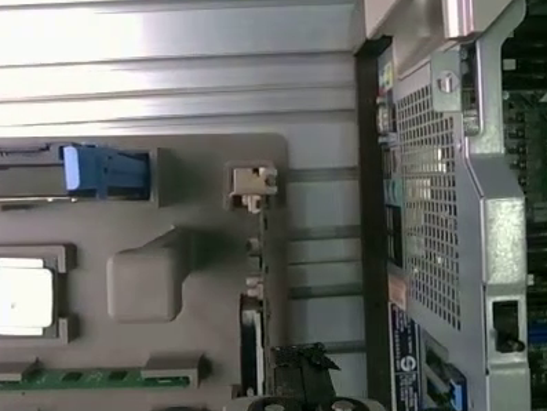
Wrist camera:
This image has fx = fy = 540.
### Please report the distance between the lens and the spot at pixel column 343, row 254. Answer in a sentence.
It's 0.374 metres away.

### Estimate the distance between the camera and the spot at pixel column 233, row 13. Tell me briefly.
Maybe 0.365 metres.

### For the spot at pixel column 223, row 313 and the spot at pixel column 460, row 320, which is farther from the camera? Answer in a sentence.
The spot at pixel column 223, row 313, it's more distant.

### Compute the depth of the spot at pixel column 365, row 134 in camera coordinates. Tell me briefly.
0.352 metres or so.

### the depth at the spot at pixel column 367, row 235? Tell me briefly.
0.356 metres, roughly.

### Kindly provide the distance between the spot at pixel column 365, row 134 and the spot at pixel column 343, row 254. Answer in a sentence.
They're about 0.083 metres apart.

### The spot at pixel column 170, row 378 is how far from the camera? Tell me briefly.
About 0.346 metres.

